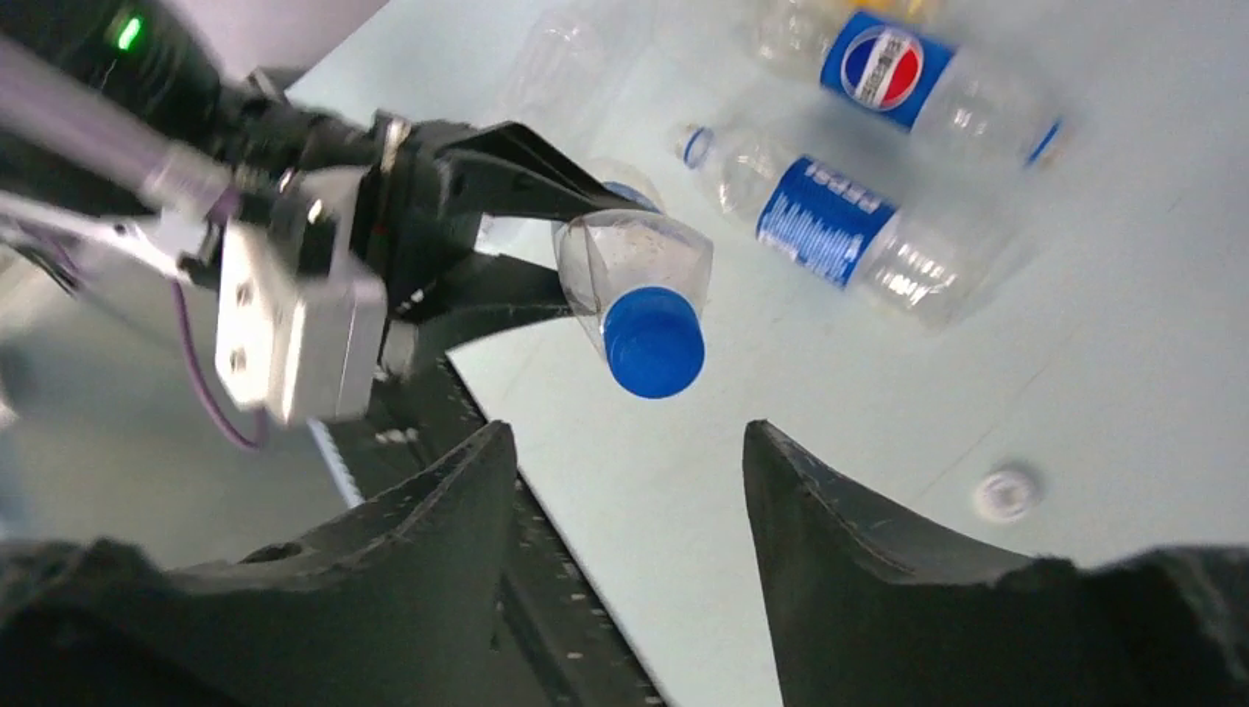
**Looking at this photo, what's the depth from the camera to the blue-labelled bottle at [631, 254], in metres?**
0.222 metres

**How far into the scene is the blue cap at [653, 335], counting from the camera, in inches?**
7.3 inches

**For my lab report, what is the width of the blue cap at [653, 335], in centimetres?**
2.9 centimetres

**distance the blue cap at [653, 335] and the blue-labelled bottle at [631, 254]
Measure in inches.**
1.9 inches

